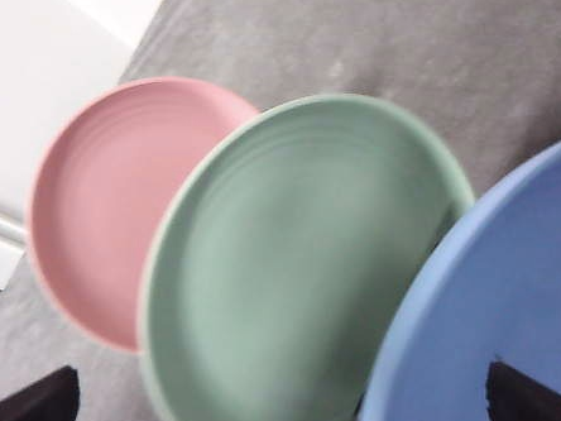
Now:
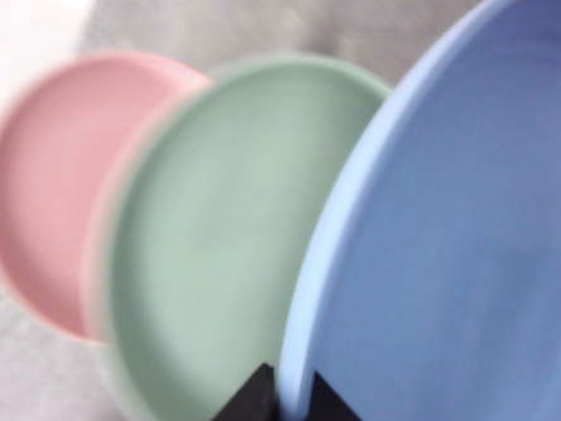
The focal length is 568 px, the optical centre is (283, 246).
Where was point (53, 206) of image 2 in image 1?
[95, 213]
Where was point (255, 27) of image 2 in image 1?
[300, 72]
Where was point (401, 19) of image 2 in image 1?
[441, 78]
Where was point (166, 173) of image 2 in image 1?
[220, 187]
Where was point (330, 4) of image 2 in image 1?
[374, 58]
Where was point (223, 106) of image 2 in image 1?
[280, 133]
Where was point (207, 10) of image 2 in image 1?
[255, 52]
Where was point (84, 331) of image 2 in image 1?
[107, 335]
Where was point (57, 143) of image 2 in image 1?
[108, 154]
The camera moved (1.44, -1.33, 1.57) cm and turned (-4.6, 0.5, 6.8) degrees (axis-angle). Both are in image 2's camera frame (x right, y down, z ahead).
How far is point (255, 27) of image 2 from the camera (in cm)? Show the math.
In image 1: (300, 72)
Lens distortion: small
Without the rotation = (300, 72) rotated by (4.6, -0.5, -6.8) degrees = (271, 20)
Disparity in x = 271 − 255 = 16 px
Pixels from centre = 271 − 283 = -12 px
Depth = (focal length × move right − pixels from centre × move ahead) / disparity = (568 × 1.44 − (-12) × 1.57) / 16 = (817.92 − (-18.84)) / 16 = 836.76 / 16 = 52.3 cm
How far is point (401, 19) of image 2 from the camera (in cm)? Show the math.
In image 1: (441, 78)
Lens distortion: small
Without the rotation = (441, 78) rotated by (4.6, -0.5, -6.8) degrees = (416, 10)
Disparity in x = 416 − 401 = 15 px
Pixels from centre = 416 − 283 = 133 px
Depth = (focal length × move right − pixels from centre × move ahead) / disparity = (568 × 1.44 − 133 × 1.57) / 15 = (817.92 − 208.81) / 15 = 609.11 / 15 = 40.6 cm
